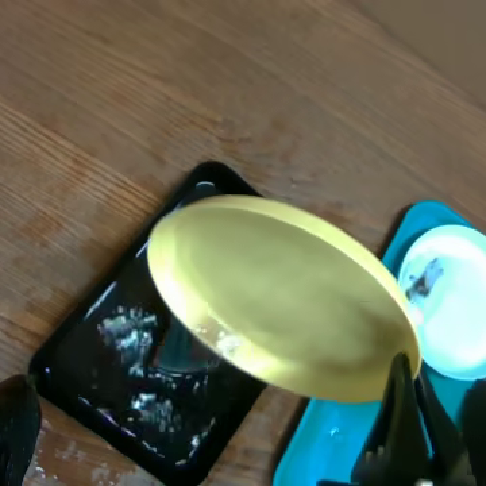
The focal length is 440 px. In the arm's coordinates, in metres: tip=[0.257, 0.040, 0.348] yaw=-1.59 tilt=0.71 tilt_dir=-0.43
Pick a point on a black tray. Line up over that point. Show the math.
Black tray: pixel (111, 365)
Where the gripper would land: (131, 343)
Error right in the image ≈ -0.018 m
Error up in the image ≈ -0.019 m
Image right, in the arm's axes = (cos(yaw), sin(yaw)) = (cos(-1.59), sin(-1.59)) = (-0.019, -1.000)
Image up, in the arm's axes = (-sin(yaw), cos(yaw)) = (1.000, -0.019)
Move = error right × image right + error up × image up = -0.018 × (-0.019, -1.000) + (-0.019) × (1.000, -0.019) = (-0.019, 0.018) m
Goal = tip + move = (0.257, 0.040) + (-0.019, 0.018) = (0.238, 0.058) m
Length of the move = √((-0.019)² + 0.018²) = 0.026 m
Lined up before the move (within 0.02 m)? 0.026 ≥ 0.02, so no
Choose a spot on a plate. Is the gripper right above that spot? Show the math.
Plate: pixel (278, 297)
Where the gripper would land: (131, 343)
Error right in the image ≈ 0.079 m
Error up in the image ≈ 0.036 m
Image right, in the arm's axes = (cos(yaw), sin(yaw)) = (cos(-1.59), sin(-1.59)) = (-0.019, -1.000)
Image up, in the arm's axes = (-sin(yaw), cos(yaw)) = (1.000, -0.019)
Move = error right × image right + error up × image up = 0.079 × (-0.019, -1.000) + 0.036 × (1.000, -0.019) = (0.034, -0.080) m
Goal = tip + move = (0.257, 0.040) + (0.034, -0.080) = (0.291, -0.040) m
Length of the move = √(0.034² + (-0.080)²) = 0.087 m
Lined up (within 0.02 m)? 0.087 ≥ 0.02, so no
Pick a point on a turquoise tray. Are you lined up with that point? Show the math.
Turquoise tray: pixel (332, 432)
Where the gripper would land: (131, 343)
Error right in the image ≈ 0.216 m
Error up in the image ≈ -0.096 m
Image right, in the arm's axes = (cos(yaw), sin(yaw)) = (cos(-1.59), sin(-1.59)) = (-0.019, -1.000)
Image up, in the arm's axes = (-sin(yaw), cos(yaw)) = (1.000, -0.019)
Move = error right × image right + error up × image up = 0.216 × (-0.019, -1.000) + (-0.096) × (1.000, -0.019) = (-0.100, -0.214) m
Goal = tip + move = (0.257, 0.040) + (-0.100, -0.214) = (0.157, -0.174) m
Length of the move = √((-0.100)² + (-0.214)²) = 0.236 m
Lined up (within 0.02 m)? 0.236 ≥ 0.02, so no
